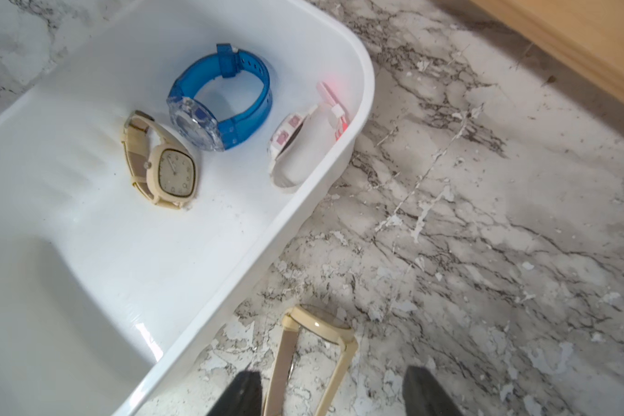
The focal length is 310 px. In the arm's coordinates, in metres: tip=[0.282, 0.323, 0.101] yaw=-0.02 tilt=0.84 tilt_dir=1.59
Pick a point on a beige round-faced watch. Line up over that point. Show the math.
Beige round-faced watch: pixel (163, 170)
Spot straight below the gripper: (329, 367)
Offset right in the image ≈ -0.105 m
Offset up in the image ≈ 0.106 m
Image right, in the arm's axes = (cos(yaw), sin(yaw)) = (cos(-0.02), sin(-0.02)) = (1.000, -0.020)
Image up, in the arm's axes = (-sin(yaw), cos(yaw)) = (0.020, 1.000)
Move = offset right × image right + offset up × image up = -0.105 × (1.000, -0.020) + 0.106 × (0.020, 1.000) = (-0.103, 0.108) m
Target = tip + move = (0.282, 0.323) + (-0.103, 0.108) = (0.179, 0.431) m
Distance to move = √((-0.103)² + 0.108²) = 0.149 m
Lined up to begin with (within 0.02 m)? 0.149 ≥ 0.02, so no
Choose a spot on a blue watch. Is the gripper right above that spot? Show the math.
Blue watch: pixel (208, 133)
Spot straight below the gripper: (329, 367)
Offset right in the image ≈ -0.079 m
Offset up in the image ≈ 0.130 m
Image right, in the arm's axes = (cos(yaw), sin(yaw)) = (cos(-0.02), sin(-0.02)) = (1.000, -0.020)
Image up, in the arm's axes = (-sin(yaw), cos(yaw)) = (0.020, 1.000)
Move = offset right × image right + offset up × image up = -0.079 × (1.000, -0.020) + 0.130 × (0.020, 1.000) = (-0.076, 0.132) m
Target = tip + move = (0.282, 0.323) + (-0.076, 0.132) = (0.206, 0.455) m
Distance to move = √((-0.076)² + 0.132²) = 0.152 m
Lined up (within 0.02 m)? 0.152 ≥ 0.02, so no
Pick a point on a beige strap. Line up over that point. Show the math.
Beige strap: pixel (298, 317)
Spot straight below the gripper: (329, 367)
Offset right in the image ≈ -0.016 m
Offset up in the image ≈ 0.025 m
Image right, in the arm's axes = (cos(yaw), sin(yaw)) = (cos(-0.02), sin(-0.02)) = (1.000, -0.020)
Image up, in the arm's axes = (-sin(yaw), cos(yaw)) = (0.020, 1.000)
Move = offset right × image right + offset up × image up = -0.016 × (1.000, -0.020) + 0.025 × (0.020, 1.000) = (-0.015, 0.025) m
Target = tip + move = (0.282, 0.323) + (-0.015, 0.025) = (0.267, 0.348) m
Distance to move = √((-0.015)² + 0.025²) = 0.029 m
Lined up to begin with (within 0.02 m)? 0.029 ≥ 0.02, so no
